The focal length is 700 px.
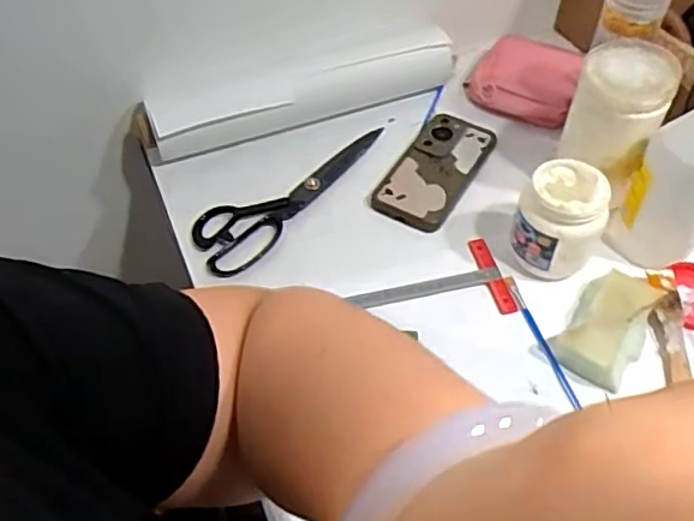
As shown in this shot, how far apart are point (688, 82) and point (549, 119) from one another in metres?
0.151

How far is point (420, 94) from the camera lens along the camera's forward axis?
2.816 ft

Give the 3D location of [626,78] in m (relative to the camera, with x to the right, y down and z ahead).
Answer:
(0.249, -0.162, 0.628)

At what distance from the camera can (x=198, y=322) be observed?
0.340 m

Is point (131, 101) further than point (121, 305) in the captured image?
Yes

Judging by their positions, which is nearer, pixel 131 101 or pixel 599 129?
pixel 599 129

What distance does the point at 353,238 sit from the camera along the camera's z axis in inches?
28.25

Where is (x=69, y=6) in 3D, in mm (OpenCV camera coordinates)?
(-347, -317, 877)

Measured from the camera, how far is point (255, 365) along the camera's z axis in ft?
1.082

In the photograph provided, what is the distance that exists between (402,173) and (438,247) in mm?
99

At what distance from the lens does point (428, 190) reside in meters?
0.736

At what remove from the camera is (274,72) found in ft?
2.527

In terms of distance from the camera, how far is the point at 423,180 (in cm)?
74.7

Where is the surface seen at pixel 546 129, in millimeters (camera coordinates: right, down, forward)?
(230, -151, 808)

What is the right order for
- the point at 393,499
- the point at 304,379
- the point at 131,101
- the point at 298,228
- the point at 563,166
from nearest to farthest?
the point at 393,499 → the point at 304,379 → the point at 563,166 → the point at 298,228 → the point at 131,101

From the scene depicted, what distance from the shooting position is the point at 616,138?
655 millimetres

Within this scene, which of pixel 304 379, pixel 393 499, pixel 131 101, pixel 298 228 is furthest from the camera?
pixel 131 101

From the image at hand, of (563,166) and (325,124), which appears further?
(325,124)

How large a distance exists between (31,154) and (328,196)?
401mm

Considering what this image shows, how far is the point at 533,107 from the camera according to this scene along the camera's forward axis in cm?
81.2

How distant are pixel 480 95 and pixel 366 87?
141mm

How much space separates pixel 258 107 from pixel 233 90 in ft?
0.147

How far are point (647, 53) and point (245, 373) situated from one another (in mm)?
512
